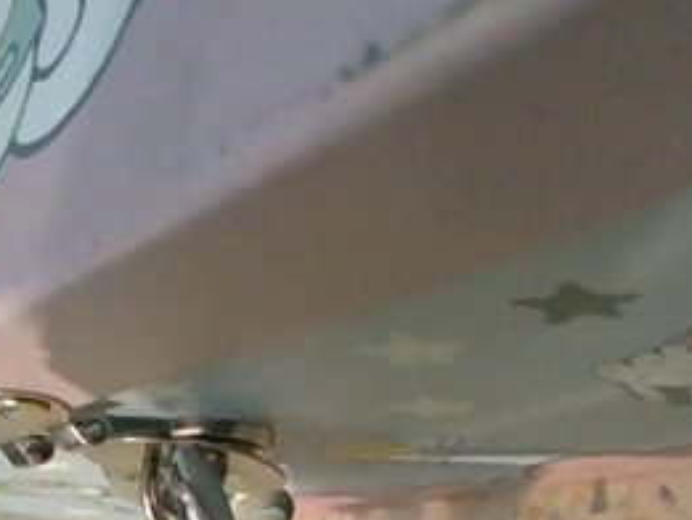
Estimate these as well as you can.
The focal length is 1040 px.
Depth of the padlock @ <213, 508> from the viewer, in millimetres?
87 mm

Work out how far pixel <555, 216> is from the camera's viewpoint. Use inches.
2.0 in

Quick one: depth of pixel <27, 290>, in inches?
2.5 in

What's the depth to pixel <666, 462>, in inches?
4.4 in

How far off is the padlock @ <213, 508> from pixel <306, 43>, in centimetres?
5.2 cm

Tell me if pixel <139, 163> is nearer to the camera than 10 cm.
Yes

